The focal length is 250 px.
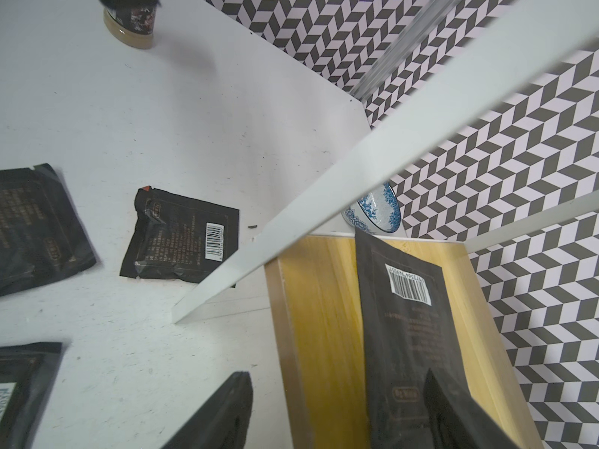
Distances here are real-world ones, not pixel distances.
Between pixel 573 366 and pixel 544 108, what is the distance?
0.358m

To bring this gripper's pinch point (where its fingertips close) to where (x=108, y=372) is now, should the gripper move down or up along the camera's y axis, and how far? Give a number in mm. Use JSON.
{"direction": "down", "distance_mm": 42}

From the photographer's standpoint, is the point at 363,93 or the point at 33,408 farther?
the point at 363,93

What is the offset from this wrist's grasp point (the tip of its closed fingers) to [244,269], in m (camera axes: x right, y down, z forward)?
(-0.038, -0.035, 0.023)

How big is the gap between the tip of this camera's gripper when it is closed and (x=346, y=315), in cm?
2.3

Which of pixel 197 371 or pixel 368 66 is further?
pixel 368 66

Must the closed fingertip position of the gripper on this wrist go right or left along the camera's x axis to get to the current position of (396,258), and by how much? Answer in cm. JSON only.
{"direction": "right", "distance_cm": 4.2}

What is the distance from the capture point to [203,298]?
0.516 feet

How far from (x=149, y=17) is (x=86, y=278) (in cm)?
26.7

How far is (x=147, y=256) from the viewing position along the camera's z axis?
0.741ft

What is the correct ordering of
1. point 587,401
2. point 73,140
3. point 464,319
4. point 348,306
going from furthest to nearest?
point 587,401, point 73,140, point 464,319, point 348,306

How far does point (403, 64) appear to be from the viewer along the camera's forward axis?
571 millimetres

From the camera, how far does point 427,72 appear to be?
520 millimetres

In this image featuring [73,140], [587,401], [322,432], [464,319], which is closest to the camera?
[322,432]

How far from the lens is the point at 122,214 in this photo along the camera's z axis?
0.233 meters

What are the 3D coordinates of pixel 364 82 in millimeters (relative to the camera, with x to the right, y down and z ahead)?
(171, -337, 639)

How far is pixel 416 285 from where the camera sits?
137 mm

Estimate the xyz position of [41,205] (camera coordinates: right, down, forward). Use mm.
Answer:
(-188, -13, 204)

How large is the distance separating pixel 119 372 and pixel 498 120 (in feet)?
1.921

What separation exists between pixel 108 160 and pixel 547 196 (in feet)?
1.827

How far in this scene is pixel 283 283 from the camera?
0.093m

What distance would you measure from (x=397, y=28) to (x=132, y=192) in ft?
1.995

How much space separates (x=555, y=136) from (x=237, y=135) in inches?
18.43

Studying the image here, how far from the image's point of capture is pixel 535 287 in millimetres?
349

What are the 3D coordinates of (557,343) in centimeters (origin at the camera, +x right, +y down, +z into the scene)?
(37.3, 16.1, 32.2)

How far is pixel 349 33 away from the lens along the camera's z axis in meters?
0.545
